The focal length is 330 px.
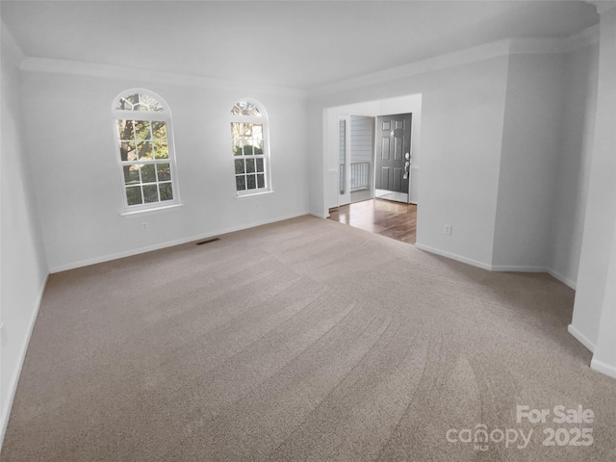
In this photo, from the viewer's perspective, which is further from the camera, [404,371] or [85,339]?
[85,339]

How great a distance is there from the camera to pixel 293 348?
2445 mm

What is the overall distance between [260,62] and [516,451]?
413cm

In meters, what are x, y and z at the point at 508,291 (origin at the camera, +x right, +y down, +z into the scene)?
(2.00, 0.60, 3.29)

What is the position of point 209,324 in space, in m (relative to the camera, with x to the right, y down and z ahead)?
(-0.84, 0.80, 2.80)

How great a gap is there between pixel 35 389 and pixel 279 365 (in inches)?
60.8

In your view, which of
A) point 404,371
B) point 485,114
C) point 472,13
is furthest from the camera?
point 485,114

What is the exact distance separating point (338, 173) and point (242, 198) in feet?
7.49

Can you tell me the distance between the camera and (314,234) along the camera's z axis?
5.34m

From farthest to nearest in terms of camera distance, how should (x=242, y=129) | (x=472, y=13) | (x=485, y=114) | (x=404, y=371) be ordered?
(x=242, y=129), (x=485, y=114), (x=472, y=13), (x=404, y=371)

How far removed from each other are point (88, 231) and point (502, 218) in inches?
195

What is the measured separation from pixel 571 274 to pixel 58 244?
5705 mm

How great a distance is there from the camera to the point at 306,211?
6633mm

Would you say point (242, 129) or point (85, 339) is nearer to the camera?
point (85, 339)

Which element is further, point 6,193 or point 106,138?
point 106,138

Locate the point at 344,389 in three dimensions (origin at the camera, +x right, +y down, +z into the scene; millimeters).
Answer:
(222, 972, 2031)

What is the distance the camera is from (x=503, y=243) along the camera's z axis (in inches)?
147

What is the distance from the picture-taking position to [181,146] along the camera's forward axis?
15.6ft

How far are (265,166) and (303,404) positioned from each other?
4580mm

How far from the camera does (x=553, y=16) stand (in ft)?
8.77

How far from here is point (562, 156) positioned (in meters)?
3.37

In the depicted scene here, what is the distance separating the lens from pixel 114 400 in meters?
1.98

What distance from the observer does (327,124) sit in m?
6.05
